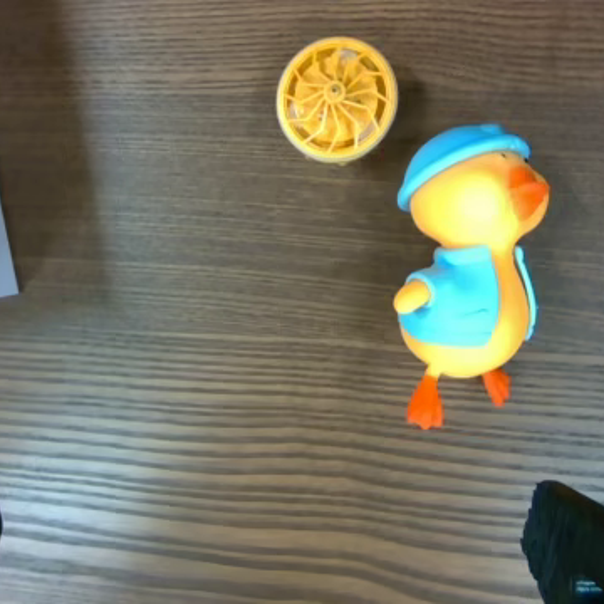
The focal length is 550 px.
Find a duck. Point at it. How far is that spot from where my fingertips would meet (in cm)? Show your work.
Where the fingertips would meet: at (270, 500), depth ~ 9.5 cm
Duck: at (472, 195), depth ~ 20.6 cm
Ahead = object depth - fingertip depth = 20.6 - 9.5 = 11.1 cm
Right of the fingertips ~ 7.6 cm
Down from the fingertips ~ -7.4 cm
Total distance = sqrt(ahead**2 + right**2 + down**2) = sqrt(11.1**2 + 7.6**2 + (-7.4)**2) = 15.4 cm
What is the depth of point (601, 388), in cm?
25.5
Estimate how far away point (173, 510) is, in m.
0.297
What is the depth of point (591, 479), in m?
0.261
